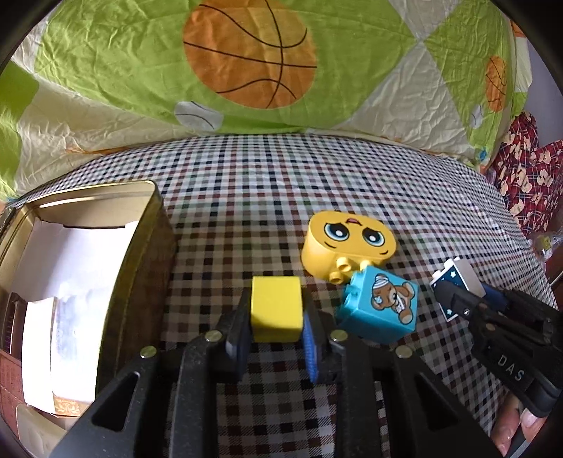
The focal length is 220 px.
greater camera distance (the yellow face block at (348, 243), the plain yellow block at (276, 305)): yellow face block
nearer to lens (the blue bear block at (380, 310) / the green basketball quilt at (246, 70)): blue bear block
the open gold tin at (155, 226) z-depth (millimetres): 112
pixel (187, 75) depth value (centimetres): 17.3
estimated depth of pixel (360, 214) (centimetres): 19.1
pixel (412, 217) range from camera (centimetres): 19.8
